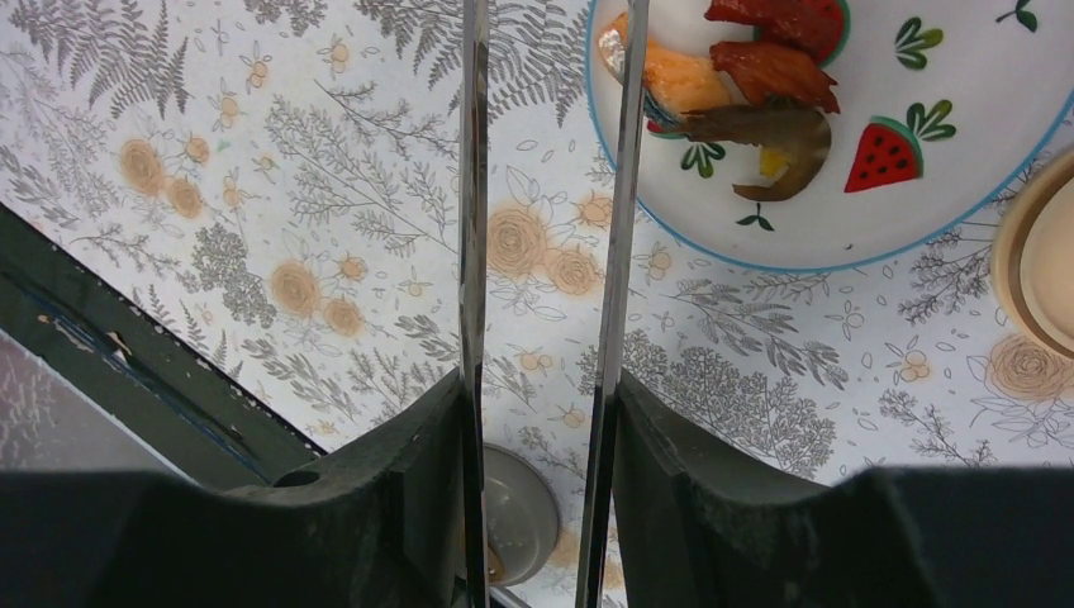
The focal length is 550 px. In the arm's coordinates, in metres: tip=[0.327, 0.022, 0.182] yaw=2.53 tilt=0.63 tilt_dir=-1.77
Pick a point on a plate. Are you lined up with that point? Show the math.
Plate: pixel (989, 88)
Going straight down, the gripper lands at: (632, 251)
Offset right in the picture: about 0.155 m
Offset up in the picture: about 0.082 m
Picture right, in the arm's axes = (cos(yaw), sin(yaw)) = (cos(2.53), sin(2.53)) = (-0.819, 0.574)
Picture up, in the arm's axes = (-sin(yaw), cos(yaw)) = (-0.574, -0.819)
Move = offset right * picture right + offset up * picture up = 0.155 * (-0.819, 0.574) + 0.082 * (-0.574, -0.819) = (-0.174, 0.022) m
New position = tip + move = (0.327, 0.022) + (-0.174, 0.022) = (0.153, 0.044) m
Distance to move = sqrt((-0.174)^2 + 0.022^2) = 0.175 m
Lined up (within 0.02 m)? 0.175 >= 0.02, so no
